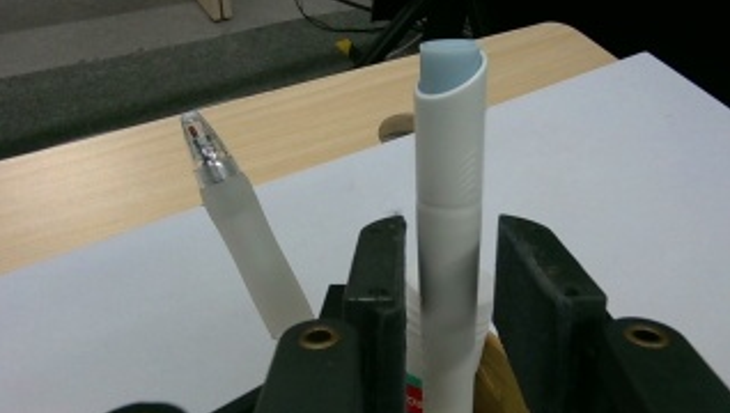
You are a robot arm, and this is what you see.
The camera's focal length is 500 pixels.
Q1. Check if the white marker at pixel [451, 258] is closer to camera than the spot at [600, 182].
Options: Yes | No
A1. Yes

